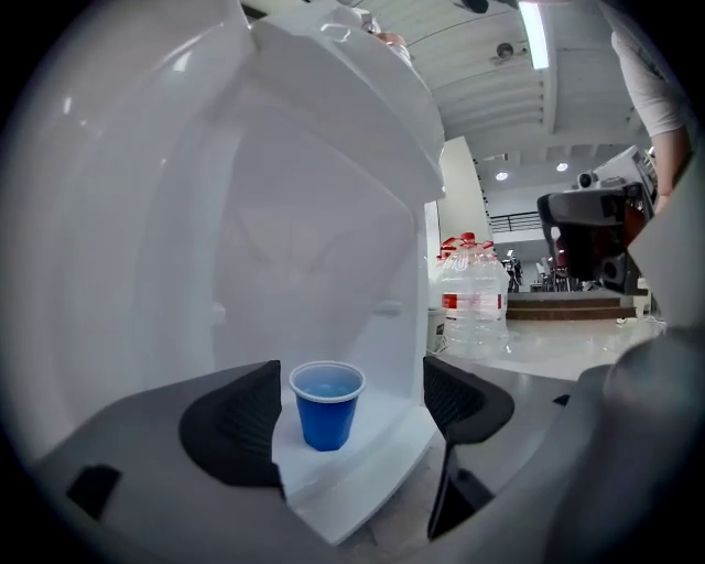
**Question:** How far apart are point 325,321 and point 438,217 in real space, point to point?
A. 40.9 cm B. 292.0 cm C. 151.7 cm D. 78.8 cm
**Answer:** C. 151.7 cm

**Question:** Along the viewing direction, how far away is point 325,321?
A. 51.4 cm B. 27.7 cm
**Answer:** B. 27.7 cm

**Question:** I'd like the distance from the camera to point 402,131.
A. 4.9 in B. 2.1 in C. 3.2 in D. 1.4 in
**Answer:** A. 4.9 in

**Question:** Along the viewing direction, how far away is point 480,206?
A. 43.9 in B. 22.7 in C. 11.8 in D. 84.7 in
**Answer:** A. 43.9 in

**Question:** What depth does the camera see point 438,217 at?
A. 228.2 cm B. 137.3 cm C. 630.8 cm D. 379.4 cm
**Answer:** B. 137.3 cm

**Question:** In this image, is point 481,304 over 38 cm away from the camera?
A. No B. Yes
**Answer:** B. Yes

